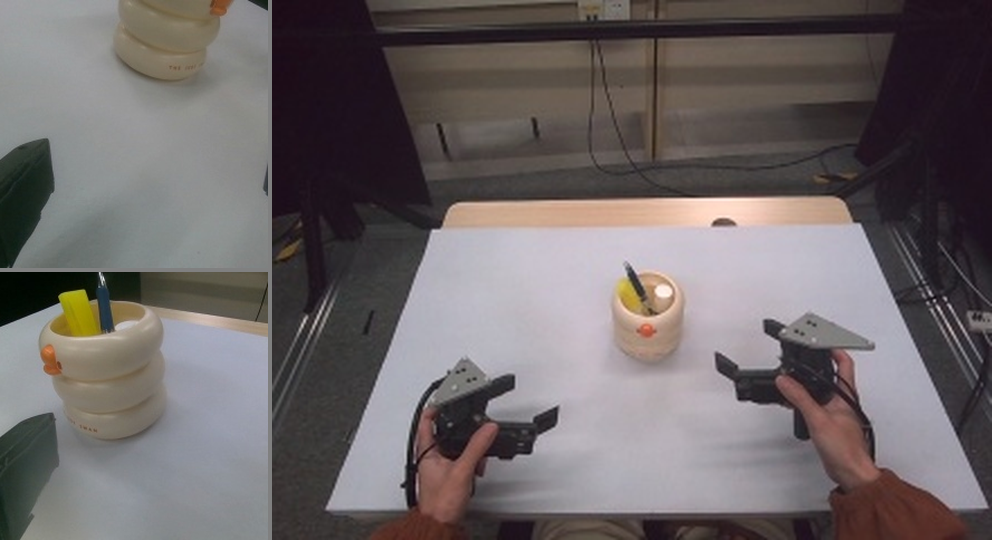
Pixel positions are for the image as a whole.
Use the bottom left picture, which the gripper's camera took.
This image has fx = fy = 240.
What depth does the camera see the cream ringed holder at [106, 371] at?
(A) 109mm
(B) 175mm
(B)
What is the depth value of the dark blue pen at [103, 306]?
(A) 820mm
(B) 204mm
(C) 409mm
(B)
Assess if the surface at [70, 412] is at a larger distance from the camera than the surface at [185, 397].
(A) No
(B) Yes
(A)
How far away does the surface at [76, 307] sit from the point where this was shot?
(A) 140mm
(B) 203mm
(C) 429mm
(D) 295mm
(B)
How far is the dark blue pen at [103, 306] from the cream ringed holder at [106, 371]?
(A) 66mm
(B) 36mm
(A)
Which one is deeper in the image, the surface at [210, 352] or the surface at [120, 451]?
(A) the surface at [210, 352]
(B) the surface at [120, 451]
(A)
From this vantage point, how far off is the surface at [225, 417]?
(A) 229mm
(B) 502mm
(C) 104mm
(A)
Give me the range from the camera to the surface at [171, 391].
(A) 272mm
(B) 65mm
(C) 105mm
(D) 169mm
(A)
